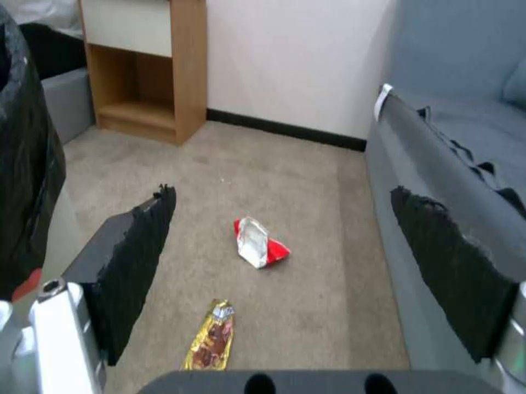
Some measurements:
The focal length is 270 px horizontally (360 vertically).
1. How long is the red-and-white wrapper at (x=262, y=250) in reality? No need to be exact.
~14 cm
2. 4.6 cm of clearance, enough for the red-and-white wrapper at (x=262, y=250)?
no
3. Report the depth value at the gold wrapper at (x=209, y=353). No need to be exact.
~49 cm
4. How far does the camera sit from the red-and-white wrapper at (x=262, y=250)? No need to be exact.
~67 cm
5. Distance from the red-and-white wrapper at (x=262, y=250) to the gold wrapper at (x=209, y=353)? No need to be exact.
~24 cm
